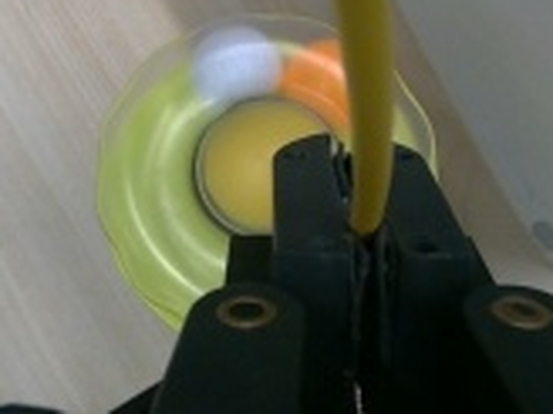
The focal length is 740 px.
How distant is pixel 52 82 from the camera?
0.284 metres

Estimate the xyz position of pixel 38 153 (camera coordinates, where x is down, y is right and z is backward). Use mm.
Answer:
(-21, -92, -285)

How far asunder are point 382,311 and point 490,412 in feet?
0.065

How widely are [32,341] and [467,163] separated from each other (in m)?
0.187

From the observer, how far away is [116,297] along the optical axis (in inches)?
11.39

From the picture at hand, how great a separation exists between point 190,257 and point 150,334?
0.130 meters

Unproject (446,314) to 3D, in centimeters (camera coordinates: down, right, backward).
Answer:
(1.2, 1.8, -8.1)

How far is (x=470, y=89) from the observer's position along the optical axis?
26.9cm

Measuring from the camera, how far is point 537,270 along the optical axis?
305 mm

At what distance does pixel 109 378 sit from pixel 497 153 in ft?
0.568

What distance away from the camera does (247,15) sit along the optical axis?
0.951 ft

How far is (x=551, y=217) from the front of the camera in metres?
0.269

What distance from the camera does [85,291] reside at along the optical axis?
0.288 meters

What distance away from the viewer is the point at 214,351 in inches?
2.72

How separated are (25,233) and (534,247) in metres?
0.204

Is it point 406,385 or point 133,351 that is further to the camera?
point 133,351

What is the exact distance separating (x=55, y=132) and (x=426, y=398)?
0.761 ft

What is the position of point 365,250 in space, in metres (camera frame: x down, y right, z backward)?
(0.005, 0.011, -0.091)

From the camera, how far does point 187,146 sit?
169 mm
